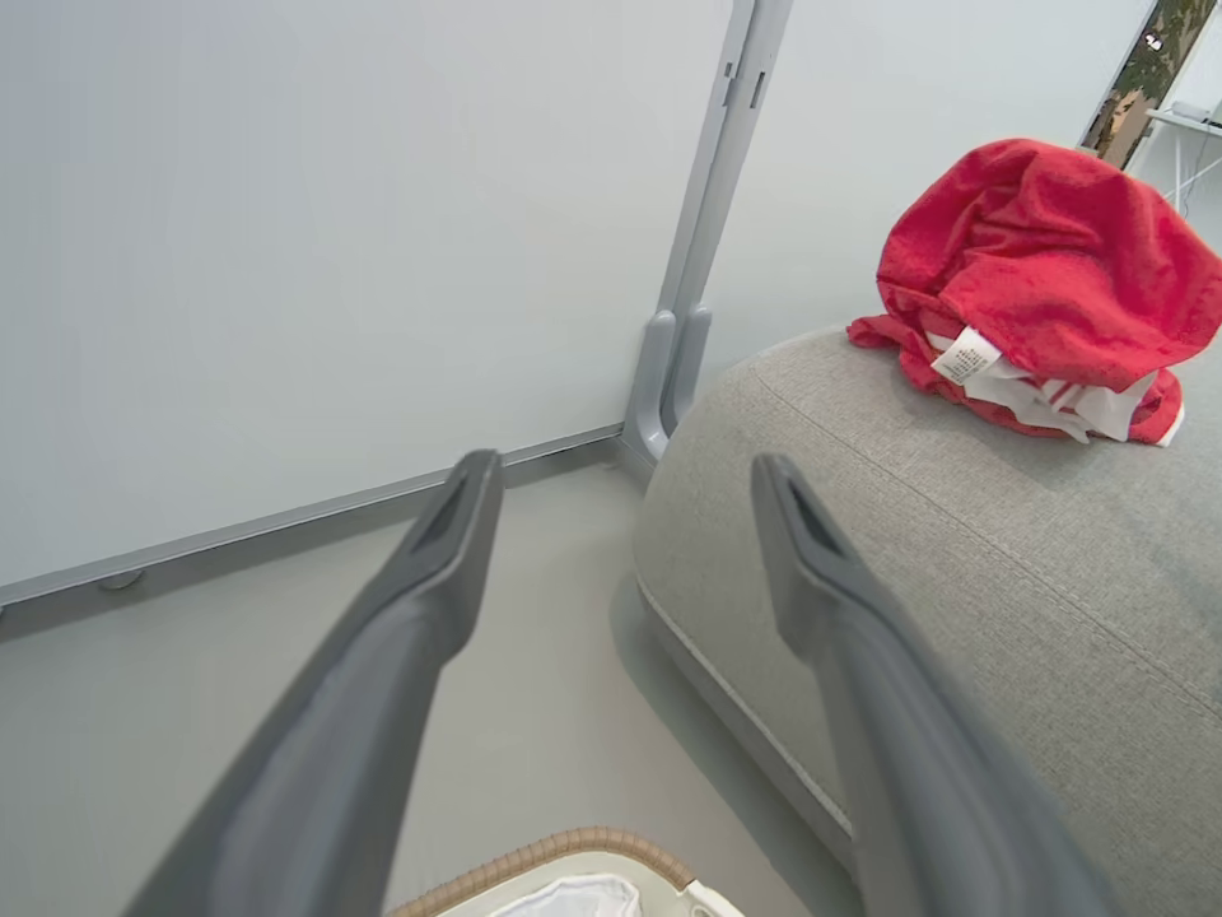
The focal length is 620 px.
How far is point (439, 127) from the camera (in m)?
0.47
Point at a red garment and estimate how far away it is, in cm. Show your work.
Location: (1045, 252)
Opposite edges: (901, 218), (1179, 362)
Span in the image = √((1179 − 901)² + (362 − 218)²) = 313 px
Physical span ≈ 17.7 cm
Distance from the camera = focal length × physical span ÷ span in the image = 620 × 17.7 ÷ 313 = 35.1 cm
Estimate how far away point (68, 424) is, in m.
0.43
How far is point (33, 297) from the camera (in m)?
0.37
